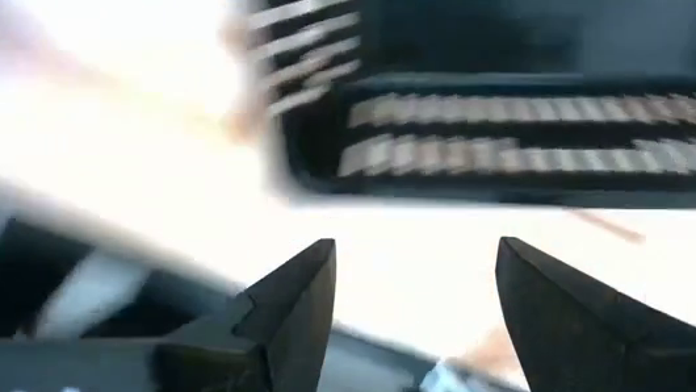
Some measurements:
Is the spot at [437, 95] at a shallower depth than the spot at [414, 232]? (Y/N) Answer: Y
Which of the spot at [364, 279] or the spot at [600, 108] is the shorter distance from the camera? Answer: The nearer one is the spot at [600, 108].
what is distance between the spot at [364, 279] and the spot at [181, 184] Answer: Estimated: 9.7 cm.
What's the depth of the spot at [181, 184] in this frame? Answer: The spot at [181, 184] sits about 20.1 cm away.
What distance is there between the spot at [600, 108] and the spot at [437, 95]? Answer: Best guess: 5.7 cm.
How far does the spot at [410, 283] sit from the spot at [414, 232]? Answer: ~3.1 cm
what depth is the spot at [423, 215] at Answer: Estimated at 18.2 cm.
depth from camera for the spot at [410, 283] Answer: Maybe 20.5 cm.
